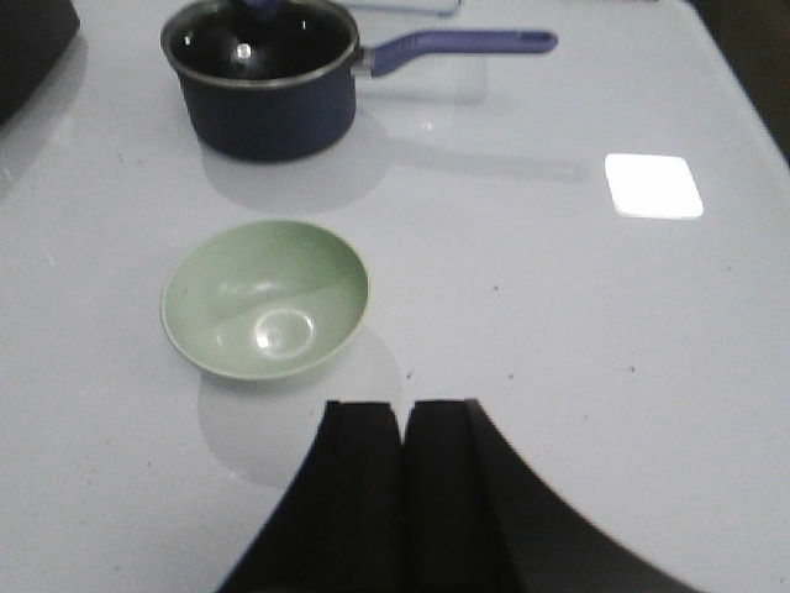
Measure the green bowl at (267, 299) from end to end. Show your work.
Actual span ≈ 13.4 cm
Opposite edges: (162, 300), (367, 300)
Span in pixels = 367 - 162 = 205 px
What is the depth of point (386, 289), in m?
0.475
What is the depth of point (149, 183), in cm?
54.4
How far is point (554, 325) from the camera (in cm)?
45.6
